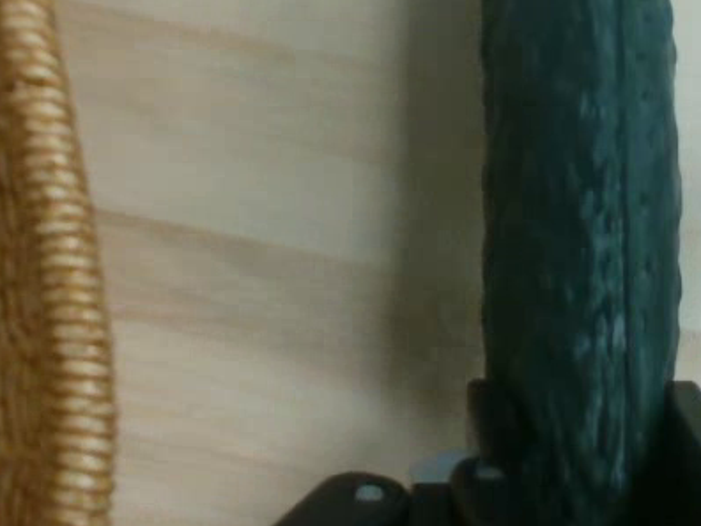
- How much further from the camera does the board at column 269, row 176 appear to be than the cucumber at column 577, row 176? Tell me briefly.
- About 8.1 centimeters further away.
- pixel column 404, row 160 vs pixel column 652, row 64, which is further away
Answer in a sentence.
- That would be pixel column 404, row 160.
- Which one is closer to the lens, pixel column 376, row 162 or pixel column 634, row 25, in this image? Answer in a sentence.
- Pixel column 634, row 25 is closest.
